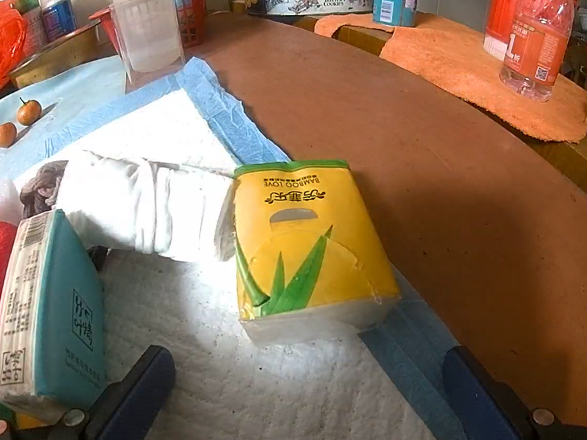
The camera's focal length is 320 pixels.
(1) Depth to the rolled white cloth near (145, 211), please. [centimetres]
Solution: ~11.4 cm.
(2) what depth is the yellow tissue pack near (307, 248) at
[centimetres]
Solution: ~10.7 cm.
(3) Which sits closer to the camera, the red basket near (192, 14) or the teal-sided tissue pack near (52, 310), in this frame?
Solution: The teal-sided tissue pack.
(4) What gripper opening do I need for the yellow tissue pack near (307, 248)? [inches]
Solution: ~2.0 in.
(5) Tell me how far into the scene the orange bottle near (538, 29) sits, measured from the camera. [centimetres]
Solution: ~18.4 cm.
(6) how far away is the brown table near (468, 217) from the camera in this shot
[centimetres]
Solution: ~15.8 cm.
